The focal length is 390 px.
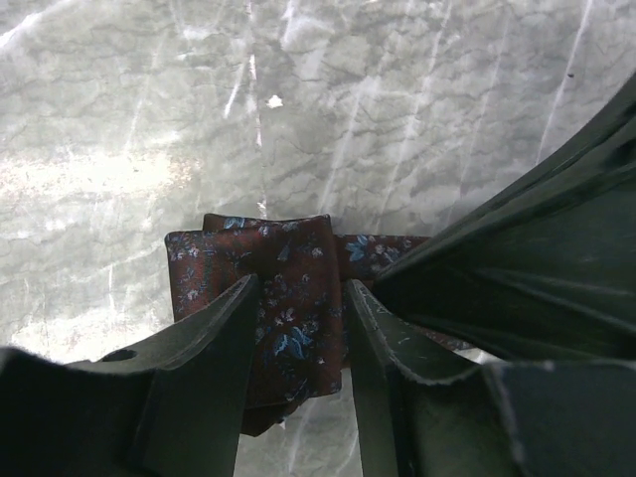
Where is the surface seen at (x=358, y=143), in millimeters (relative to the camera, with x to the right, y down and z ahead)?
(20, -46, 183)

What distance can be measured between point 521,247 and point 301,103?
0.116 meters

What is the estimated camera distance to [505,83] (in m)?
0.198

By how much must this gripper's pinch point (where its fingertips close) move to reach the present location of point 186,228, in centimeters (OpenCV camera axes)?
(-5.1, -2.3, 1.9)

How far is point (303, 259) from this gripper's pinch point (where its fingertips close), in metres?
0.011

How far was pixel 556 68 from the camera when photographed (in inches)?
8.03

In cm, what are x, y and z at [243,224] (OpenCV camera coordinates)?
(-2.8, -0.7, 15.2)

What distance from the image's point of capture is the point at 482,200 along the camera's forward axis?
0.199m

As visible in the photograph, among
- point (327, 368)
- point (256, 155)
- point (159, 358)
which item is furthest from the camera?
point (256, 155)

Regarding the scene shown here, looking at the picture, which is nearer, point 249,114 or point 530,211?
point 530,211

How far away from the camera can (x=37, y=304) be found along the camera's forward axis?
6.20 inches

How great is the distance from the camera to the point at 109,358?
75 millimetres

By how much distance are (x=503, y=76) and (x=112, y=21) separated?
0.601 feet

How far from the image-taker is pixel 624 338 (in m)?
0.095

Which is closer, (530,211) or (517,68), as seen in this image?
(530,211)

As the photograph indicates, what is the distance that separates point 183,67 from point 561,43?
0.634 feet

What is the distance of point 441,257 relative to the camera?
0.110 meters

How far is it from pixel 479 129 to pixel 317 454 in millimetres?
181

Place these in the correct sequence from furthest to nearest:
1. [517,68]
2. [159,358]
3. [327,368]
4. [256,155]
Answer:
[517,68], [256,155], [327,368], [159,358]

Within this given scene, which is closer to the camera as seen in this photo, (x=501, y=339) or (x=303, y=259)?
(x=501, y=339)

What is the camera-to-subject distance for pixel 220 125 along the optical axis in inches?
6.64

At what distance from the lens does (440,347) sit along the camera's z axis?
85 millimetres

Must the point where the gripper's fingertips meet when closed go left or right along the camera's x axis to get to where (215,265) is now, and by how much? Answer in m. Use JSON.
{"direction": "left", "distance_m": 0.032}

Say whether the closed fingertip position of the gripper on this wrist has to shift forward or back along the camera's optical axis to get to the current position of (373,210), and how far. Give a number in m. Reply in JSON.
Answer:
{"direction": "forward", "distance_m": 0.037}

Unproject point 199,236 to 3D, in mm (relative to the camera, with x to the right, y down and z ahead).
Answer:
(-44, -2, 147)

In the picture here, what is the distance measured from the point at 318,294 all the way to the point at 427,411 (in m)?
0.104
